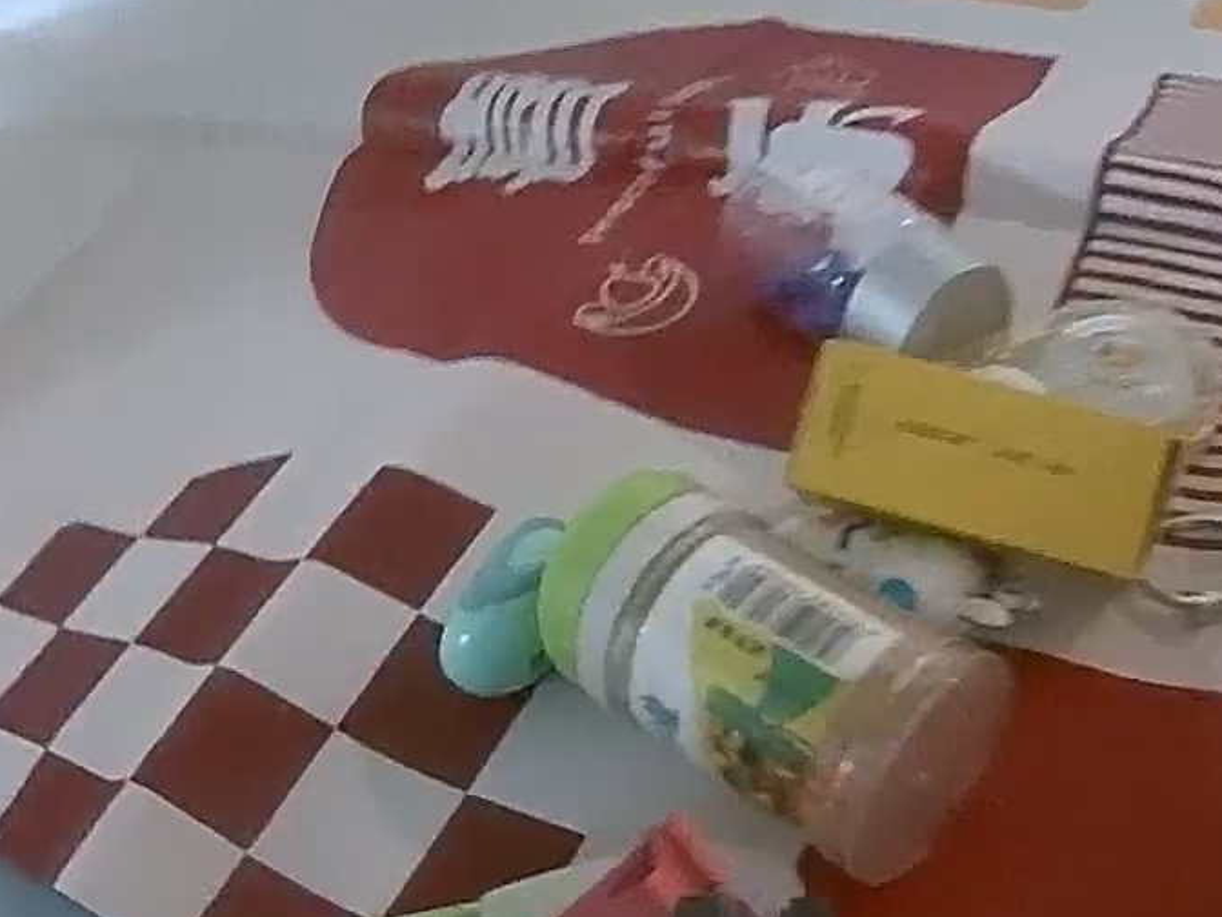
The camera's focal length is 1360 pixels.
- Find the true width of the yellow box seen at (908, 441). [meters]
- 0.031 meters
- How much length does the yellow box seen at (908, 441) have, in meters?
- 0.072 meters
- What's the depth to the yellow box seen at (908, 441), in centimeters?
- 25.6 centimeters
